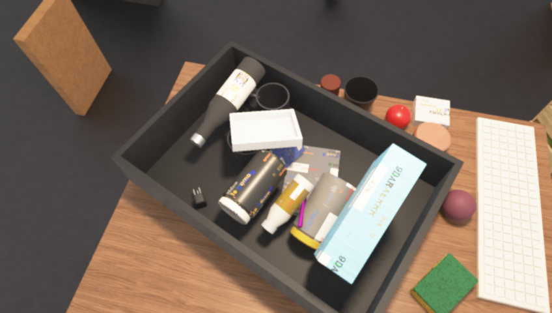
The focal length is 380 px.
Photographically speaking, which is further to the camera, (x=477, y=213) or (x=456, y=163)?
(x=477, y=213)

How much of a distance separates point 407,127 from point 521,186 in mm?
279

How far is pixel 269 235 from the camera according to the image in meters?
0.817

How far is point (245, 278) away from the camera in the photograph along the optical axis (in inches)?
30.60

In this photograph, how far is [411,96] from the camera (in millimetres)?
2152

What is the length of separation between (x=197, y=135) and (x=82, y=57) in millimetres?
1565

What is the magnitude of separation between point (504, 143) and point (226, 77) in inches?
27.47

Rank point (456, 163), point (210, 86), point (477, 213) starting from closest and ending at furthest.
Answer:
point (456, 163) → point (477, 213) → point (210, 86)

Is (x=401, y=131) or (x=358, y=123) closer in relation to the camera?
(x=401, y=131)

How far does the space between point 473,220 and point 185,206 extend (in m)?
0.613

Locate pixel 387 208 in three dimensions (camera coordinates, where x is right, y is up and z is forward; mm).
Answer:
(171, -80, 580)

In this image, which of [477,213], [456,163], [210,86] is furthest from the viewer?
[210,86]

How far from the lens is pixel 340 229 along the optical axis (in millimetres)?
579

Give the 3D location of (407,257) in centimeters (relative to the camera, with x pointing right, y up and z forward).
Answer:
(23.4, -17.9, 67.0)

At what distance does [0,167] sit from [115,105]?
0.659 meters

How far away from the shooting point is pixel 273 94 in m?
0.918

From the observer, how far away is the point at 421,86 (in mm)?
2184

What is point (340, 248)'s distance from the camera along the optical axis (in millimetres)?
573

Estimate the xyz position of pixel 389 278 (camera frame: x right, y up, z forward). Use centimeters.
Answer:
(20.9, -22.3, 69.5)

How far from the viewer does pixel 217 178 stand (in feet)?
2.902

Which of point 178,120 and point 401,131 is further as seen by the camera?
point 178,120

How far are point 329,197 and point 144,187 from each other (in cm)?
39.8

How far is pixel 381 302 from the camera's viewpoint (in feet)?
2.084
